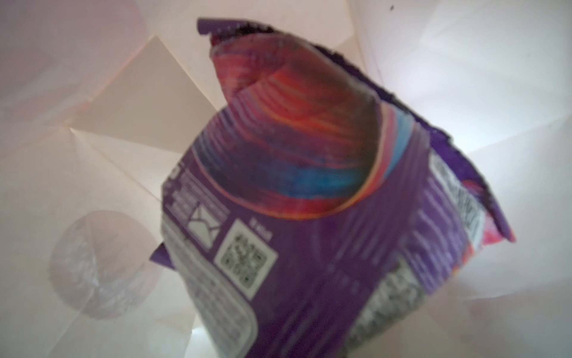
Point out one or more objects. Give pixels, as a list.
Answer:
- purple snack packet (309, 201)

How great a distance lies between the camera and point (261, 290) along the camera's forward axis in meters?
0.052

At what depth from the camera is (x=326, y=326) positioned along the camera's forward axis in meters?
0.045

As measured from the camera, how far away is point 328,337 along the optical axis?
46mm

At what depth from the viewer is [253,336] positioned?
5.1 centimetres

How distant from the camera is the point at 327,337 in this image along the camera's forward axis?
0.046 meters

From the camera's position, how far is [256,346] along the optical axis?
5.9 cm
